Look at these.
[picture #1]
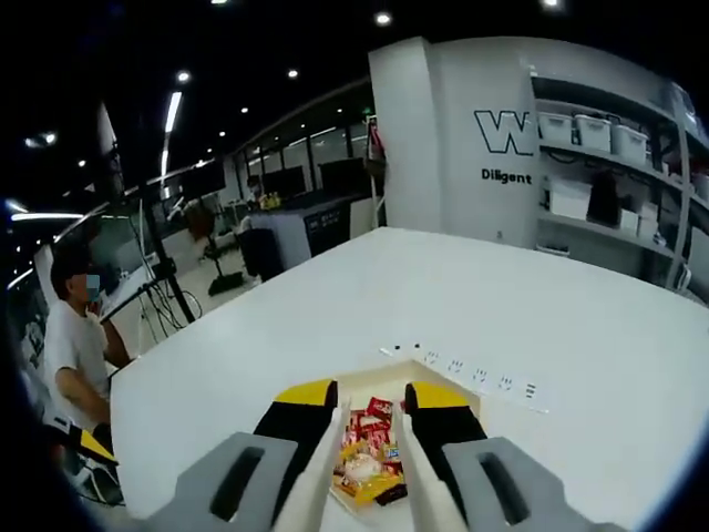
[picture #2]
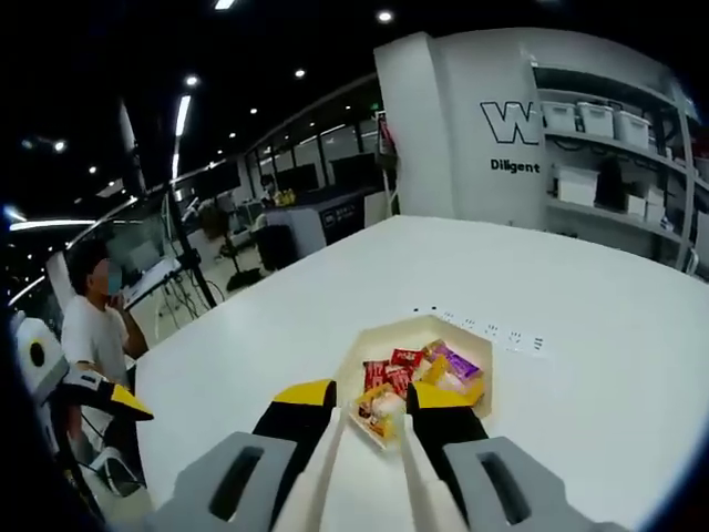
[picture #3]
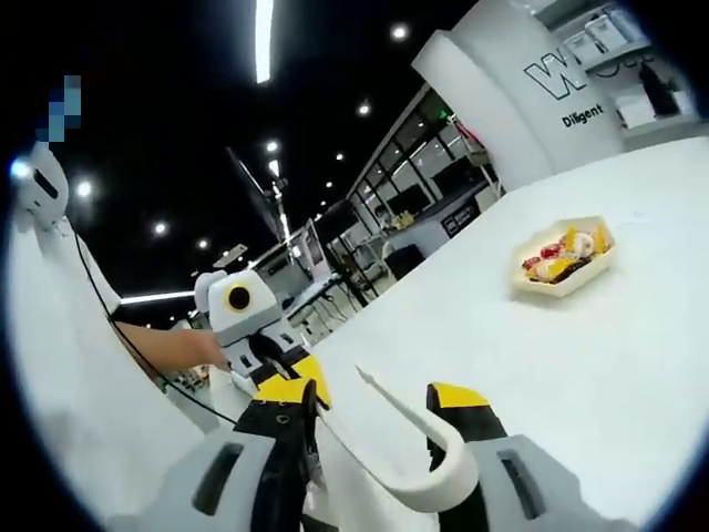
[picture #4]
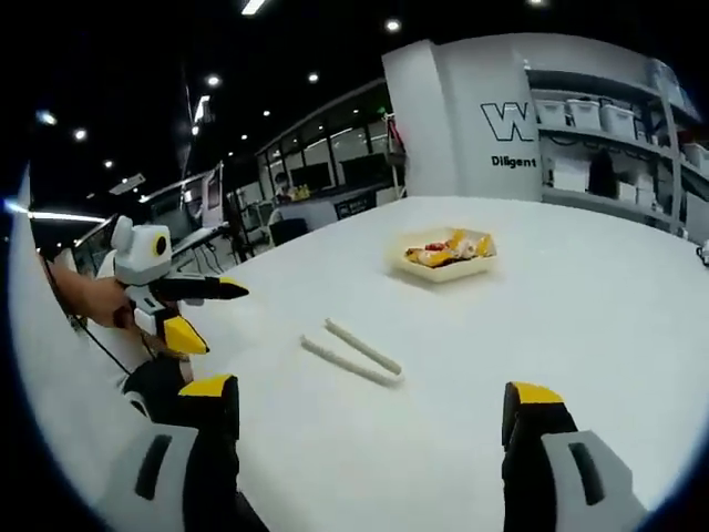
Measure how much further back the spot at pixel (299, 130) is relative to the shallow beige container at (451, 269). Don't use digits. Three hundred ninety centimetres.
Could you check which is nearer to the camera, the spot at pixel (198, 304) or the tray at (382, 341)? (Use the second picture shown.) The tray at (382, 341).
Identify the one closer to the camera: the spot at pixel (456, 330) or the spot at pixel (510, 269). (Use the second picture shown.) The spot at pixel (456, 330).
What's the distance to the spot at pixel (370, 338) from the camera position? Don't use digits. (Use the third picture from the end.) Thirty-five centimetres.
